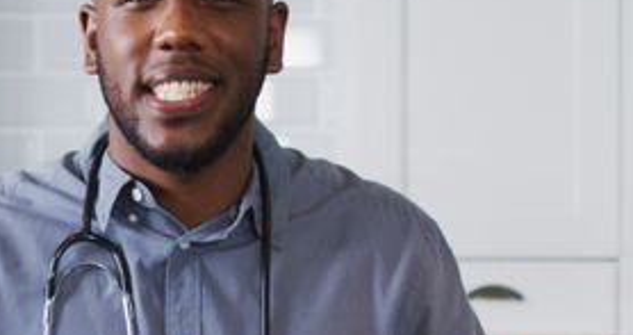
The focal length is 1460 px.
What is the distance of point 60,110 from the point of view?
3.02m

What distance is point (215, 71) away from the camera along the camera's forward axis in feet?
4.73

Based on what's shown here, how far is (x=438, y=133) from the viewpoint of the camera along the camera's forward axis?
2.85 metres

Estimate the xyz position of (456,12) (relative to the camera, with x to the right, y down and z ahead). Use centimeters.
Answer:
(27, -30, 287)

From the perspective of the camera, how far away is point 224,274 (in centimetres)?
149

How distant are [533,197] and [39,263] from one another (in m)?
1.56

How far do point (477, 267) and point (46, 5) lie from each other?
103 cm

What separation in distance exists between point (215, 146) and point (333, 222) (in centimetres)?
17

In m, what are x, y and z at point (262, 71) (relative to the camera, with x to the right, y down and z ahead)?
(-0.06, -0.10, 1.51)

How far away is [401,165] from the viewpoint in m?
2.83

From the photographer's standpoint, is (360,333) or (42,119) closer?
(360,333)

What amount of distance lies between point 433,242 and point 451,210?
4.11 feet

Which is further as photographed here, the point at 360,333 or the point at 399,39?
the point at 399,39

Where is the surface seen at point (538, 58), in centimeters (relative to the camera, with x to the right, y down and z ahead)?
(42, -21, 287)

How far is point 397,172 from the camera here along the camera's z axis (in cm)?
283

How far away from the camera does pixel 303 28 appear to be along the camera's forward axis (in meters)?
3.11

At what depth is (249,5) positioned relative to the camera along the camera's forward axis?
1.47 meters

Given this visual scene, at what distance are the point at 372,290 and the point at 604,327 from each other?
4.73ft

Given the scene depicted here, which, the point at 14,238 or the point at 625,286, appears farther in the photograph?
the point at 625,286

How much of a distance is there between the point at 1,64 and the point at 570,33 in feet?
3.76

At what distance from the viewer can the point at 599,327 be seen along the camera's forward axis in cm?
287
